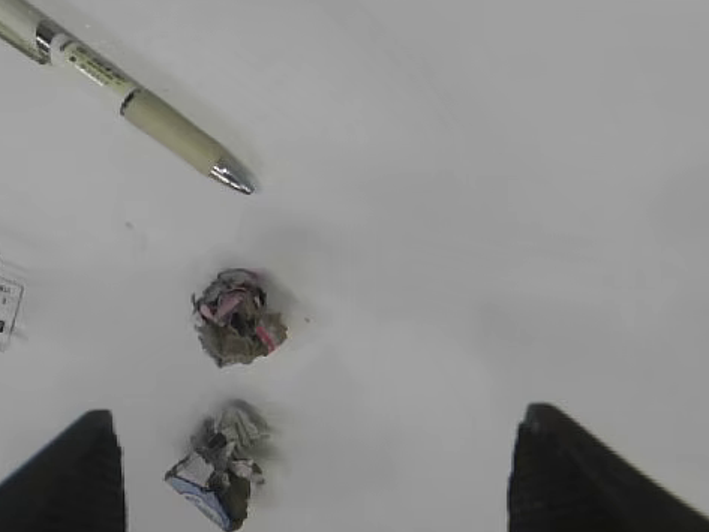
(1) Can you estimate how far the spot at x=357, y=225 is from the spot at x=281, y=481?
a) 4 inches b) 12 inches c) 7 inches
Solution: a
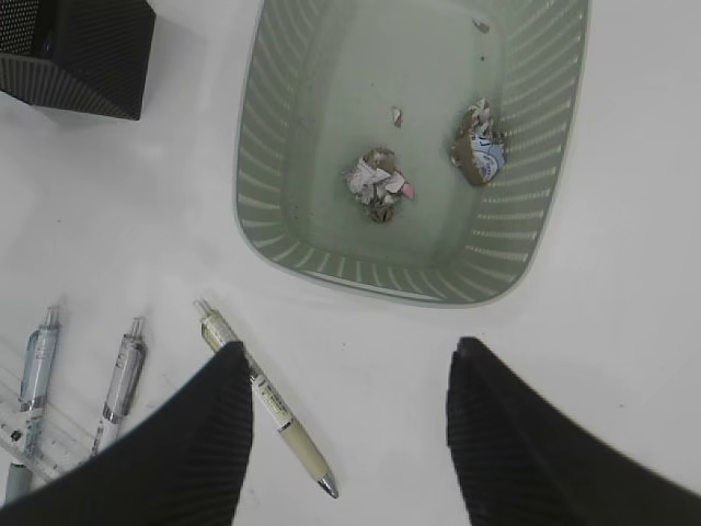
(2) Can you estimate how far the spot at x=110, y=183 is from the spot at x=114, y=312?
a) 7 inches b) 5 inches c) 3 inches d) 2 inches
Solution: c
